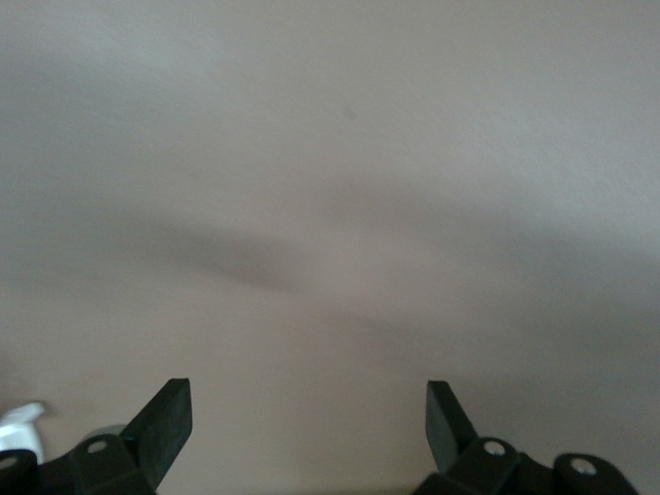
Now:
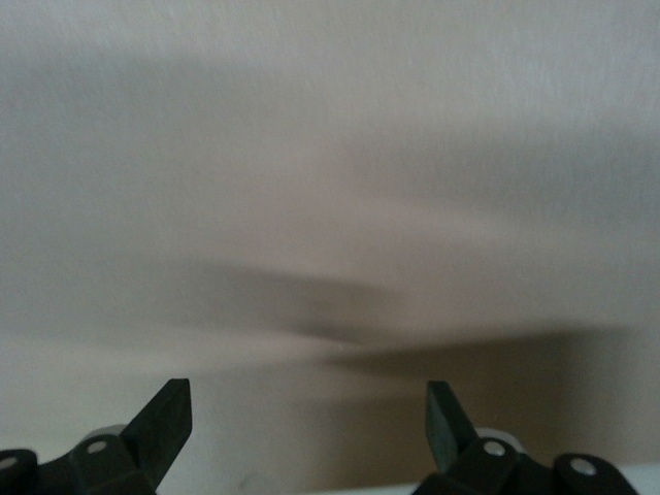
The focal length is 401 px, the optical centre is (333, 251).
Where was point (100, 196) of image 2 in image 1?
[277, 390]
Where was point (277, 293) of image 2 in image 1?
[372, 451]
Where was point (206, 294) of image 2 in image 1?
[326, 449]
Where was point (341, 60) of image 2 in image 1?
[437, 339]
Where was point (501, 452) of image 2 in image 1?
on the gripper
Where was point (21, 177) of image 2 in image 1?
[230, 375]
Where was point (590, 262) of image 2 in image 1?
[555, 447]
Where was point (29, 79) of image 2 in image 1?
[258, 328]
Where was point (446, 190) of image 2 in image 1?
[481, 404]
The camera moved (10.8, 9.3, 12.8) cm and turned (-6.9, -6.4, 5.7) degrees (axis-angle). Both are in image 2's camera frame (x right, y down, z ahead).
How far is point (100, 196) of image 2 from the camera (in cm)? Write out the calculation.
Same point in image 1: (277, 390)
Lens distortion: small
Without the rotation = (277, 390) rotated by (6.9, 6.4, -5.7) degrees = (334, 339)
Disparity in x = 334 - 100 = 234 px
Pixels from centre = 334 - 333 = 1 px
Depth = (focal length · move right - pixels from centre · move ahead) / disparity = (401 · 10.8 - 1 · 12.8) / 234 = (4330.8 - 12.8) / 234 = 4318 / 234 = 18.5 cm
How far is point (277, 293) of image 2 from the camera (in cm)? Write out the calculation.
Same point in image 1: (372, 451)
Lens distortion: small
Without the rotation = (372, 451) rotated by (6.9, 6.4, -5.7) degrees = (432, 390)
Disparity in x = 432 - 277 = 155 px
Pixels from centre = 432 - 333 = 99 px
Depth = (focal length · move right - pixels from centre · move ahead) / disparity = (401 · 10.8 - 99 · 12.8) / 155 = (4330.8 - 1267.2) / 155 = 3063.6 / 155 = 19.8 cm
